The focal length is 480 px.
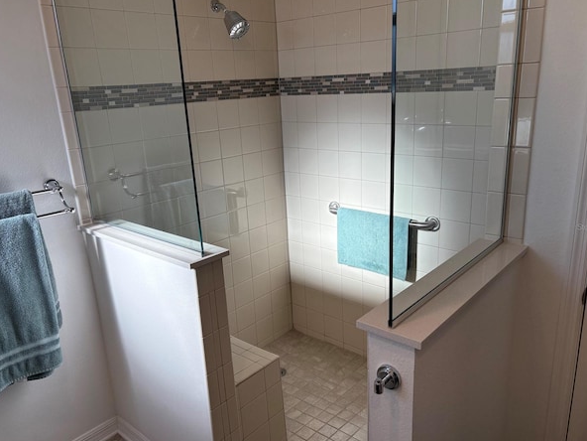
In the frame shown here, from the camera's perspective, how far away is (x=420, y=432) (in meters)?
1.21

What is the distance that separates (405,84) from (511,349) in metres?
1.13

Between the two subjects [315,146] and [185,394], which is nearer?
[185,394]

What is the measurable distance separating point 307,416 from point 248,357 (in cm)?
54

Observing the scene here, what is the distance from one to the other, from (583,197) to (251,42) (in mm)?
1749

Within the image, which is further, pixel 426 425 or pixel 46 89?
pixel 46 89

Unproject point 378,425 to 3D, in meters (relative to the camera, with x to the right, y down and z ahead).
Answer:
(0.22, 0.53, 1.24)

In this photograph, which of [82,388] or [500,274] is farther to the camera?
[82,388]

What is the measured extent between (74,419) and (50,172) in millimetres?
1067

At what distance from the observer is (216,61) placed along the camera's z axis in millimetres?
2392

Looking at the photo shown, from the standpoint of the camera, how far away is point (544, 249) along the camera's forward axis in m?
1.58

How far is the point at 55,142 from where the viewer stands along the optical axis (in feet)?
6.06

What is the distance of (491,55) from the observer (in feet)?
4.89

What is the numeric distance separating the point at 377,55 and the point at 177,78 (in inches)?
44.1

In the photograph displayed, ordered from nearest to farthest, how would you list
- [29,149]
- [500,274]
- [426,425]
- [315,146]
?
1. [426,425]
2. [500,274]
3. [29,149]
4. [315,146]

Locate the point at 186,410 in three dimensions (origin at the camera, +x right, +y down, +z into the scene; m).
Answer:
(-0.39, 0.69, 1.74)

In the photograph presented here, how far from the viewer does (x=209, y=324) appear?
5.11ft

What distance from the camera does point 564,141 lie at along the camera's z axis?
1.48 meters

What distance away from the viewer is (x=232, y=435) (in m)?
1.74

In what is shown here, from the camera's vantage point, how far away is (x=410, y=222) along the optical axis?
4.24ft

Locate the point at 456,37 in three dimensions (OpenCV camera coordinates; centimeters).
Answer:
(45, -51, 133)

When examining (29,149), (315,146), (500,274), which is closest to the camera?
(500,274)

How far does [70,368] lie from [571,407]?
1.93 m
